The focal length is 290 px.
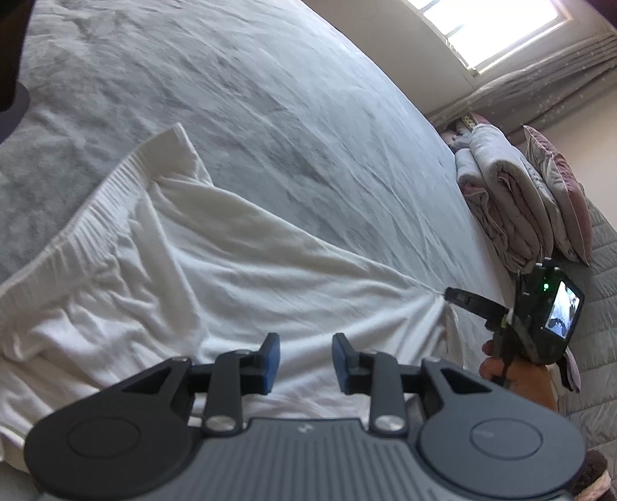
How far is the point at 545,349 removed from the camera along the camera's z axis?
188 mm

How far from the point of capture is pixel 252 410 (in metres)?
0.147

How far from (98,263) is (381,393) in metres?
0.138

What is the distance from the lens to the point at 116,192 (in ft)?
0.444

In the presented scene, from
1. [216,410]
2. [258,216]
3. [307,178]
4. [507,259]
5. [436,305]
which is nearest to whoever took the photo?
[216,410]

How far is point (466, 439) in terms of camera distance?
0.050 meters

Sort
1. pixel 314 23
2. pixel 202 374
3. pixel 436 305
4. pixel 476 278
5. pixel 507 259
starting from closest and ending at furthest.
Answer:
pixel 202 374, pixel 436 305, pixel 476 278, pixel 314 23, pixel 507 259

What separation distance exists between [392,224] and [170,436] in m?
0.361

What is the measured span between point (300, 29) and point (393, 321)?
0.779 m

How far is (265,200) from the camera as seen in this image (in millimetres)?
226

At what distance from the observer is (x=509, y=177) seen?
0.775 metres

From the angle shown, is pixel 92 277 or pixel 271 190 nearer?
pixel 92 277

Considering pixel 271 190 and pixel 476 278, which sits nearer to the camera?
pixel 271 190

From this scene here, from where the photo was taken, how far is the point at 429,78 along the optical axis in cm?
176.1

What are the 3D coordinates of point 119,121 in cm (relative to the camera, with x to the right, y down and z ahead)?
(-13.5, -11.0, 15.7)

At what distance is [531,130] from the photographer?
0.994 meters

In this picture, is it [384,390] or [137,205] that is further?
[137,205]

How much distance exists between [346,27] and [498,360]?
2473 mm

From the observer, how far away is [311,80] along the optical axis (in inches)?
16.43

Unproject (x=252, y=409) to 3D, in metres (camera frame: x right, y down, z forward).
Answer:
(-0.029, 0.079, 0.148)

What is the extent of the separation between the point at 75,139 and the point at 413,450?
23.0 centimetres

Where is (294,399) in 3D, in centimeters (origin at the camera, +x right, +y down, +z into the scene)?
(-0.7, 8.2, 17.1)

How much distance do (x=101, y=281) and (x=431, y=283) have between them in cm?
39.0
